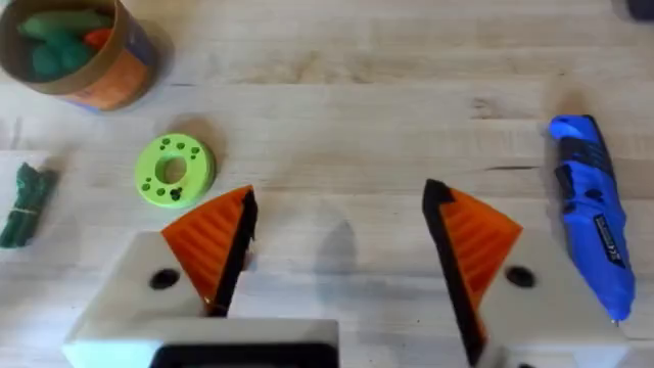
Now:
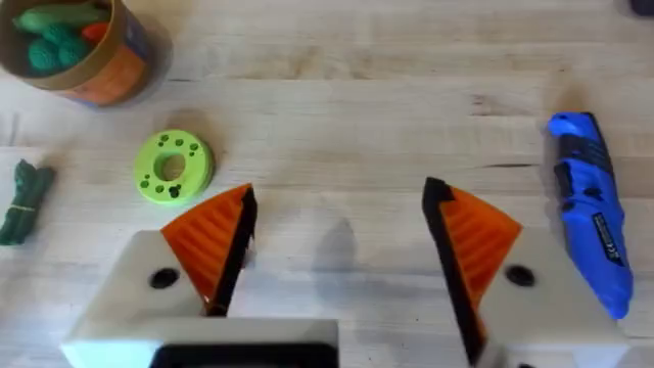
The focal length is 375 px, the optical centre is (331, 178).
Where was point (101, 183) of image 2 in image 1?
[103, 186]
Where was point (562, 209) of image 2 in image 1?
[563, 210]
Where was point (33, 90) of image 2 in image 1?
[35, 95]
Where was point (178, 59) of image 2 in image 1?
[180, 64]
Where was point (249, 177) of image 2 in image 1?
[250, 180]
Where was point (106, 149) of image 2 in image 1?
[108, 153]
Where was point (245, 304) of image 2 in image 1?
[246, 305]
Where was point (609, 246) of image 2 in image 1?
[610, 248]
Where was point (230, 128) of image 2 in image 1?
[231, 131]
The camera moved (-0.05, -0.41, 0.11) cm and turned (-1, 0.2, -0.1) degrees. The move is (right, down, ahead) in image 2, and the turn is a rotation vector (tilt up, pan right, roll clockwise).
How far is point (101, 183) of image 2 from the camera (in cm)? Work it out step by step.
Same point in image 1: (103, 186)
Lens distortion: small
Corrected for the turn = (103, 186) rotated by (1, -0.2, 0.1) degrees = (101, 179)
Shift in y = 179 − 183 = -4 px, too small to triangulate
Depth by eye ≈ 45.1 cm
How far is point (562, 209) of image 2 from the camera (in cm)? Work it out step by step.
Same point in image 1: (563, 210)
Lens distortion: small
Corrected for the turn = (563, 210) rotated by (1, -0.2, 0.1) degrees = (561, 204)
Shift in y = 204 − 209 = -5 px, too small to triangulate
Depth by eye ≈ 38.9 cm
